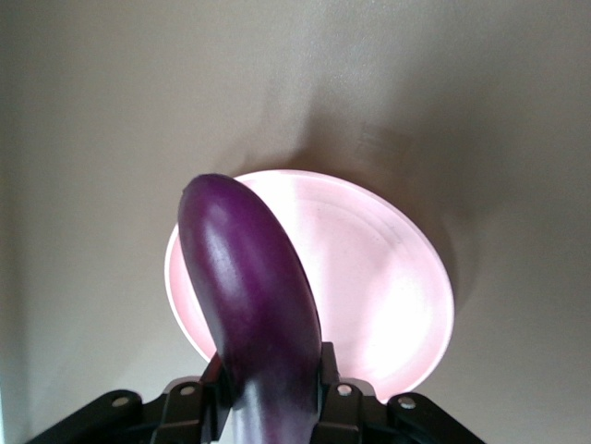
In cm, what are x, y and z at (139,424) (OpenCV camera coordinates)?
(-4.7, 5.9, 10.6)

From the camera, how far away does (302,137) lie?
0.22 metres

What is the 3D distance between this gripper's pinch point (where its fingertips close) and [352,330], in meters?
0.11

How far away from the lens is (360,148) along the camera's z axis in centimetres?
21.2

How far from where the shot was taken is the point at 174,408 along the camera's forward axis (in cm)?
10.7

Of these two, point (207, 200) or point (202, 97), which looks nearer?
point (207, 200)

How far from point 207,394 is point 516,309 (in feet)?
0.69

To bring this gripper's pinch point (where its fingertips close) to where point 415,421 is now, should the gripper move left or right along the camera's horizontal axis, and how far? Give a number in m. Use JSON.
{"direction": "right", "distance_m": 0.043}

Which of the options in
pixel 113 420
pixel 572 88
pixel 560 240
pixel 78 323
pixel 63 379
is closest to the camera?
pixel 113 420

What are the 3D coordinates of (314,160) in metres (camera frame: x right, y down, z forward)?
(0.010, -0.040, 0.222)

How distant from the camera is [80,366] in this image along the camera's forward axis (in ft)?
1.22

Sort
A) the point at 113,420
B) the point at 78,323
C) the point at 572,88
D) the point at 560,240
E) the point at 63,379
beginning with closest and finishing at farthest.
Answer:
the point at 113,420 < the point at 572,88 < the point at 560,240 < the point at 78,323 < the point at 63,379

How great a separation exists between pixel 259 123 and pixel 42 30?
150mm

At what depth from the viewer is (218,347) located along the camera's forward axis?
12.5 cm

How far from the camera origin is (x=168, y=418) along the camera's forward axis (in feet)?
0.33

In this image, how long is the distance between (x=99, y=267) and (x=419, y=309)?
0.852 ft

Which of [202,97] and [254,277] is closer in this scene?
[254,277]

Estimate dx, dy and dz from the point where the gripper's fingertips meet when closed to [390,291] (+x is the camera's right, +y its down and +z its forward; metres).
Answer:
(0.073, -0.018, 0.079)

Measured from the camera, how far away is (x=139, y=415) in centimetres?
10.8

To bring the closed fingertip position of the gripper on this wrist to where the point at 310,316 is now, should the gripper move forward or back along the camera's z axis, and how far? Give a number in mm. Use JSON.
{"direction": "back", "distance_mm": 41}

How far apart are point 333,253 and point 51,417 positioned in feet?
1.42

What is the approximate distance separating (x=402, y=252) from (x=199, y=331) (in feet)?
0.54

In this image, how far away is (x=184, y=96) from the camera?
22.2cm

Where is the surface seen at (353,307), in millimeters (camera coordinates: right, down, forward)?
(39, 58, 256)

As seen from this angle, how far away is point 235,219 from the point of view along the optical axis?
107mm

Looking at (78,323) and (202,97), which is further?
(78,323)

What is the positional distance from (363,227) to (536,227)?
101mm
